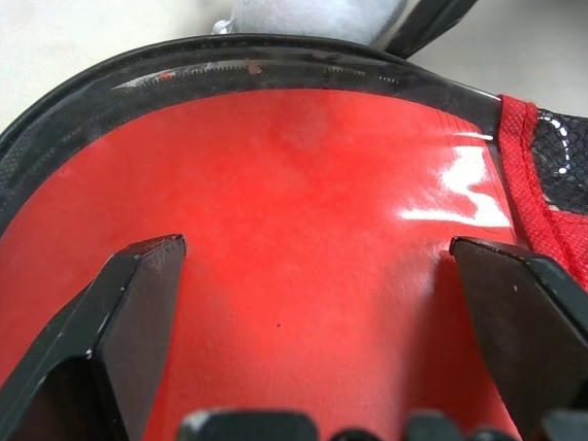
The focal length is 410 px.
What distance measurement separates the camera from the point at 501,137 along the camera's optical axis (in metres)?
0.125

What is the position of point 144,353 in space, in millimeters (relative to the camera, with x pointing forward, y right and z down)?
(74, -27, 24)

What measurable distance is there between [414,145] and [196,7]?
0.117m

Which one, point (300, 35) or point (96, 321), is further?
point (300, 35)

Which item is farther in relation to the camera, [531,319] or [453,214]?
[453,214]

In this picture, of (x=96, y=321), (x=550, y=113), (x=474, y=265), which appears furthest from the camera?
(x=550, y=113)

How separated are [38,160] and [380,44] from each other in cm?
12.1

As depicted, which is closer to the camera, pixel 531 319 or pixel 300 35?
pixel 531 319

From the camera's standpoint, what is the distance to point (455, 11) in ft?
0.445

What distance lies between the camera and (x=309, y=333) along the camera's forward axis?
3.85 inches

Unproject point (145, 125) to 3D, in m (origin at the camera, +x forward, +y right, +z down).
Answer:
(0.124, -0.045, -0.029)

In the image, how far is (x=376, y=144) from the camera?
12.3 centimetres

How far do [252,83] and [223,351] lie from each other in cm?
8.2

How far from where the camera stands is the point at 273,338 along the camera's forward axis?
0.097 meters

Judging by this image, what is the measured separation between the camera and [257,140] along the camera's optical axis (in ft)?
0.403

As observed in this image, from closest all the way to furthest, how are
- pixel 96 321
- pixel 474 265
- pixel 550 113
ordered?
pixel 96 321 < pixel 474 265 < pixel 550 113

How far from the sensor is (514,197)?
12.0 cm

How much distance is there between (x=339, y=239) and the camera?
0.110 meters

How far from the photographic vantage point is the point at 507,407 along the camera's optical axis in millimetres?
80

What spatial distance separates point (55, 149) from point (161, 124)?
3.1 cm

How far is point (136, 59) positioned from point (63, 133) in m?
0.033

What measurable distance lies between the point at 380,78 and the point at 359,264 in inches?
2.48

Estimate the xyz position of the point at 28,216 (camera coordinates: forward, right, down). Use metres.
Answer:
(0.106, -0.070, -0.001)
